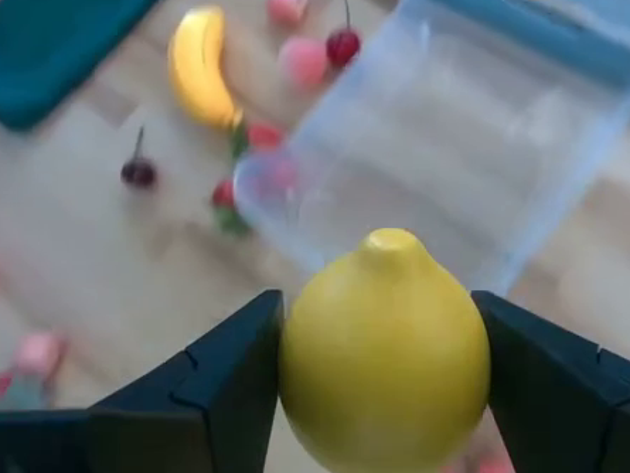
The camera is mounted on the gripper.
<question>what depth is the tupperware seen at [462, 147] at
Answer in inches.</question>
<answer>11.4 in.</answer>
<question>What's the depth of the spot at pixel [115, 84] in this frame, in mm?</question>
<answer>367 mm.</answer>
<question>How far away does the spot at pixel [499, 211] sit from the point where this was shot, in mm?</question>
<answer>275 mm.</answer>
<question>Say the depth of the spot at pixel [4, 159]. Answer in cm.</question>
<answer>37.3 cm.</answer>
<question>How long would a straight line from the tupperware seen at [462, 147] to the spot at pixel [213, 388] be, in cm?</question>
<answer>26.2 cm.</answer>
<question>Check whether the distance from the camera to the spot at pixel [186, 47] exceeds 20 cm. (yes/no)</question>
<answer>Yes.</answer>
